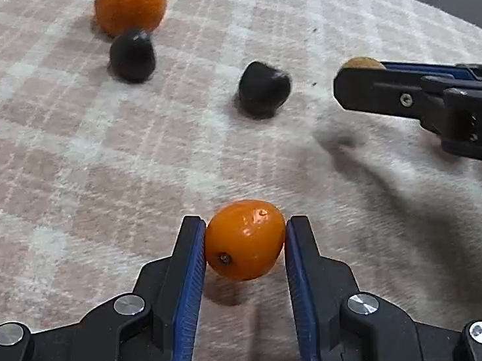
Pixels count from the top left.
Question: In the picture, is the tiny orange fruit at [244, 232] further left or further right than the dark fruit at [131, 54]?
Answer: right

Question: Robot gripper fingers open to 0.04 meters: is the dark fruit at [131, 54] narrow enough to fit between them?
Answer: Yep

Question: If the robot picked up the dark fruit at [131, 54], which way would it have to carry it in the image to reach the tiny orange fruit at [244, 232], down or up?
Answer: down

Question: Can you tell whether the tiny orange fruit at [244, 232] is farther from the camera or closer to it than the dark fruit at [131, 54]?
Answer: closer

